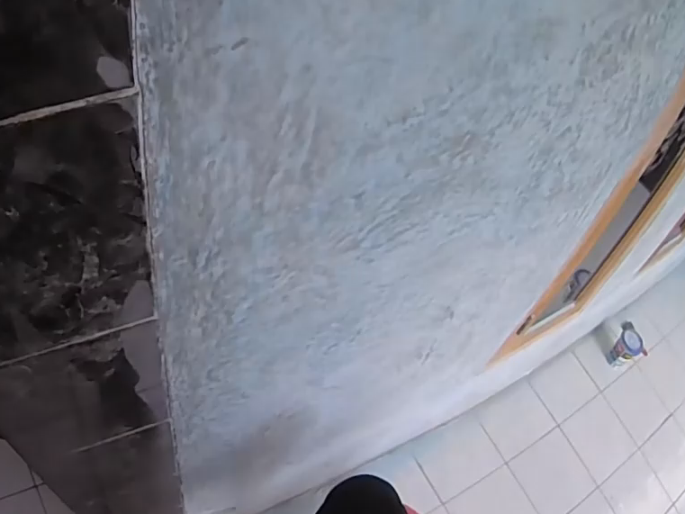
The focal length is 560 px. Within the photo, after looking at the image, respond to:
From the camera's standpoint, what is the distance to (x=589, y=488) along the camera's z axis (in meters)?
1.857

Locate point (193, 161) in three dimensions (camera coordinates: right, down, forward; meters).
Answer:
(-0.104, -0.068, 0.377)

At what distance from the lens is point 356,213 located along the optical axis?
54.6cm

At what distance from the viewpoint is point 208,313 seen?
21.23 inches

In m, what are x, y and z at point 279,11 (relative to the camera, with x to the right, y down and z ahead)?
(-0.035, -0.152, 0.319)

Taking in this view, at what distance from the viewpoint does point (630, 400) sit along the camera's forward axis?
2.118 metres

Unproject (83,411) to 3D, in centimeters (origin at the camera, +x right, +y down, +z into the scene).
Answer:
(-28.4, 17.4, 55.2)

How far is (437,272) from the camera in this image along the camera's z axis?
0.770 m

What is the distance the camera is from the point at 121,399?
1.884 feet

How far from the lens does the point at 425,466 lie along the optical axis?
1774 mm

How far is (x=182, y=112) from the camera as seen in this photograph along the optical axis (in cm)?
34.0

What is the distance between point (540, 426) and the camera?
1978 millimetres
